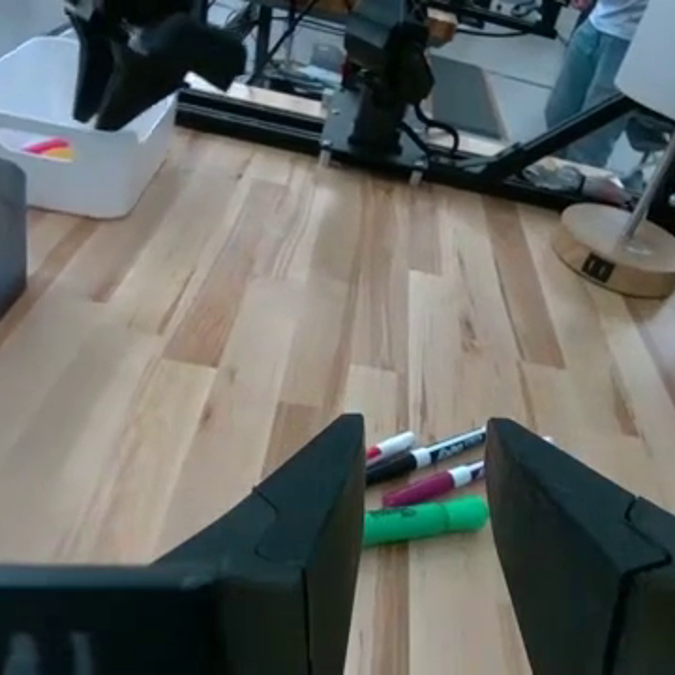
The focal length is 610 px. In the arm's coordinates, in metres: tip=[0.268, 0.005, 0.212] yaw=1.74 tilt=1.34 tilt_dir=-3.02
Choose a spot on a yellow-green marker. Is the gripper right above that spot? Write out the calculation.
Yellow-green marker: at (434, 518)
Where the gripper would land: below the image
Offset right in the image ≈ 0.058 m
Offset up in the image ≈ 0.147 m
Image right, in the arm's axes = (cos(yaw), sin(yaw)) = (cos(1.74), sin(1.74)) = (-0.168, 0.986)
Image up, in the arm's axes = (-sin(yaw), cos(yaw)) = (-0.986, -0.168)
Move = offset right × image right + offset up × image up = 0.058 × (-0.168, 0.986) + 0.147 × (-0.986, -0.168) = (-0.155, 0.032) m
Target = tip + move = (0.268, 0.005) + (-0.155, 0.032) = (0.113, 0.037) m
Length of the move = √((-0.155)² + 0.032²) = 0.158 m
Lined up (within 0.02 m)? 0.158 ≥ 0.02, so no
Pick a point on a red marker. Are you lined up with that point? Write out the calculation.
Red marker: at (400, 443)
Where the gripper would land: below the image
Offset right in the image ≈ 0.039 m
Offset up in the image ≈ 0.203 m
Image right, in the arm's axes = (cos(yaw), sin(yaw)) = (cos(1.74), sin(1.74)) = (-0.168, 0.986)
Image up, in the arm's axes = (-sin(yaw), cos(yaw)) = (-0.986, -0.168)
Move = offset right × image right + offset up × image up = 0.039 × (-0.168, 0.986) + 0.203 × (-0.986, -0.168) = (-0.207, 0.004) m
Target = tip + move = (0.268, 0.005) + (-0.207, 0.004) = (0.061, 0.009) m
Length of the move = √((-0.207)² + 0.004²) = 0.207 m
Lined up (within 0.02 m)? 0.207 ≥ 0.02, so no
